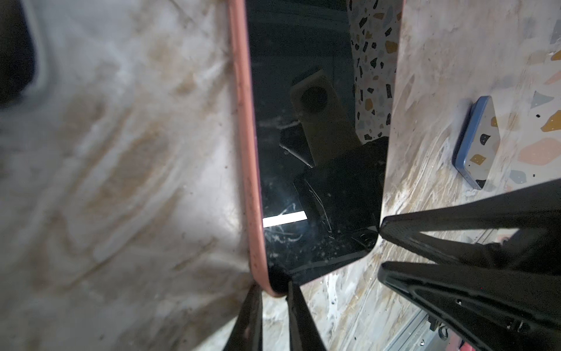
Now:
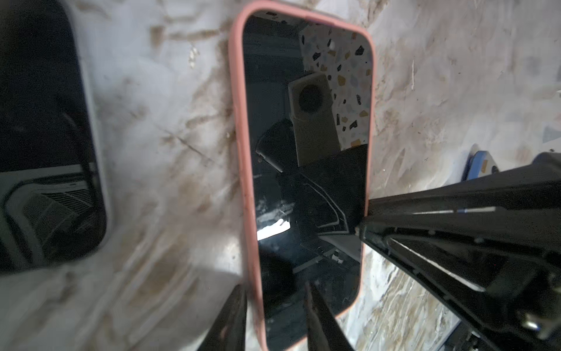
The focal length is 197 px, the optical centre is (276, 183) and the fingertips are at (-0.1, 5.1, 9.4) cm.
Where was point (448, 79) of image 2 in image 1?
[463, 1]
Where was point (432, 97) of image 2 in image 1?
[445, 18]
